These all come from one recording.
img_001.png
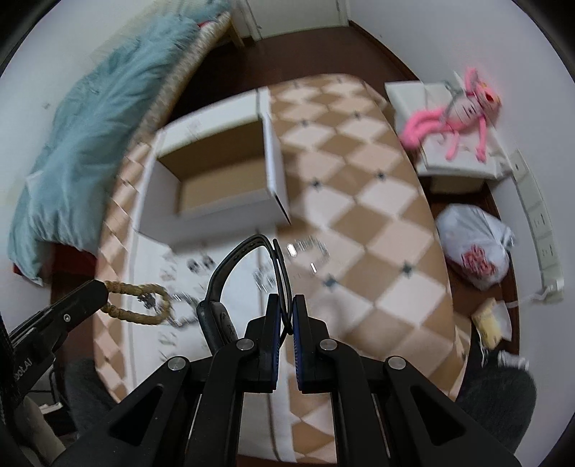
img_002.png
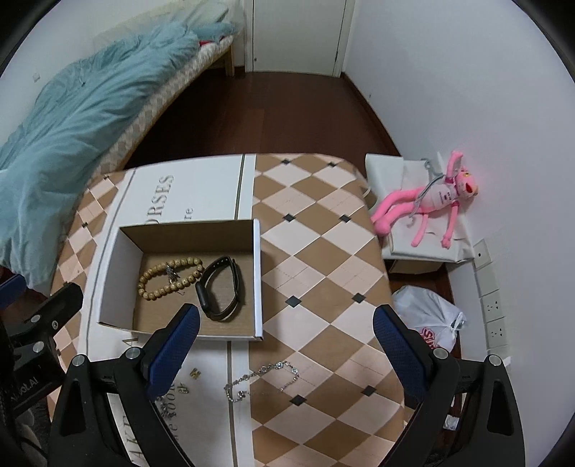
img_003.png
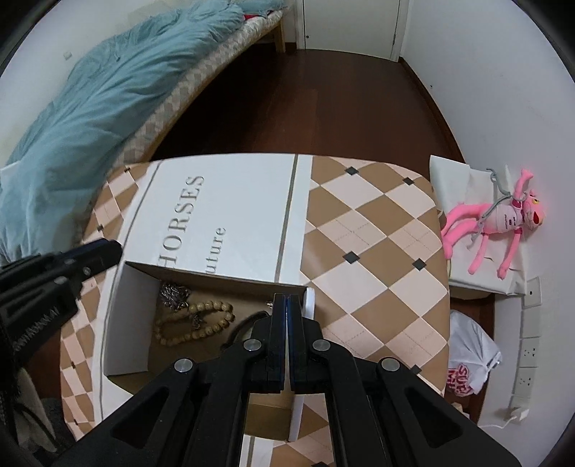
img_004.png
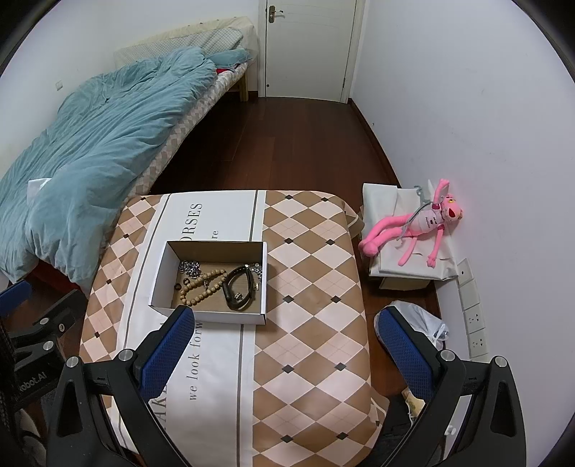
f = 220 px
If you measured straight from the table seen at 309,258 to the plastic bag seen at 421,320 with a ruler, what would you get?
~20.4 inches
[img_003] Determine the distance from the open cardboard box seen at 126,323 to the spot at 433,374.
~12.7 inches
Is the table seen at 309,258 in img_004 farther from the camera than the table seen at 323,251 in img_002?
yep
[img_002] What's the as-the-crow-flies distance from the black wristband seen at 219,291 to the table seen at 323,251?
~5.7 inches
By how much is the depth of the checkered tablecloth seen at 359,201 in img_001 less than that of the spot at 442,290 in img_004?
18.5 inches
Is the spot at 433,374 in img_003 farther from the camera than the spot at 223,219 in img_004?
nope
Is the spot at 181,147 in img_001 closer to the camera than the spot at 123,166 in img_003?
yep
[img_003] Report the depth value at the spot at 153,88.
~13.7 inches
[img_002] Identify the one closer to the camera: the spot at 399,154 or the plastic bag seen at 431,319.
the plastic bag seen at 431,319
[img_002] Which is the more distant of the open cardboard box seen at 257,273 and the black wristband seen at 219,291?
the black wristband
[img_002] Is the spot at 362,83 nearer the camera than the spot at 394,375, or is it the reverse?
the spot at 394,375
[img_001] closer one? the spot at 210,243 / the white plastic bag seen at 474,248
the spot at 210,243
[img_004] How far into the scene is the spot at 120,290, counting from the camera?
~13.8 inches
